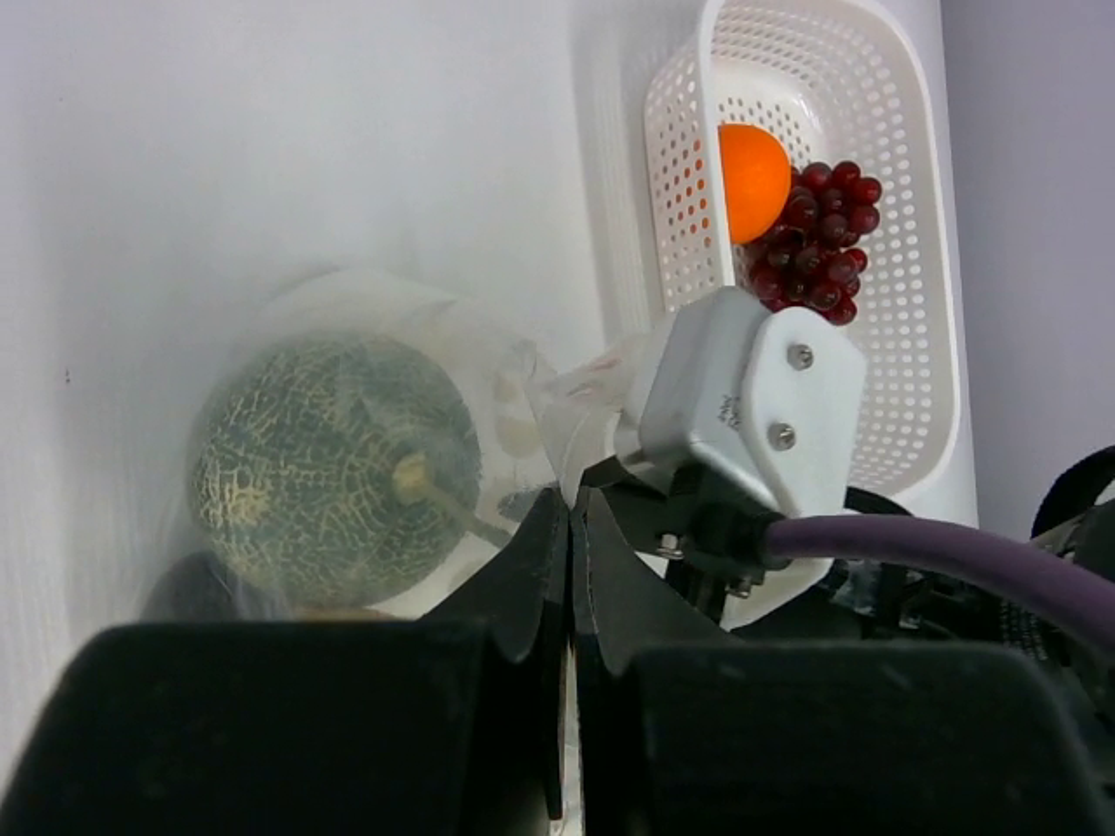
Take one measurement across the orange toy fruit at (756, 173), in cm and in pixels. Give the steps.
Actual size ~ 6.6 cm
Edges: (751, 126), (763, 232)
Size in pixels = sqrt((763 - 751)**2 + (232 - 126)**2) = 107 px
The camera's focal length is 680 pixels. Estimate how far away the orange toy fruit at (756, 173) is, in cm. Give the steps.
Depth = focal length * actual size / size in pixels = 680 * 6.6 / 107 = 41.9 cm
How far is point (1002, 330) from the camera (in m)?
0.696
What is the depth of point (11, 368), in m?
0.284
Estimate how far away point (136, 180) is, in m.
0.309
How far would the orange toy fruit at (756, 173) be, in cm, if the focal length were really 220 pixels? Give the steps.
Depth = focal length * actual size / size in pixels = 220 * 6.6 / 107 = 13.6 cm
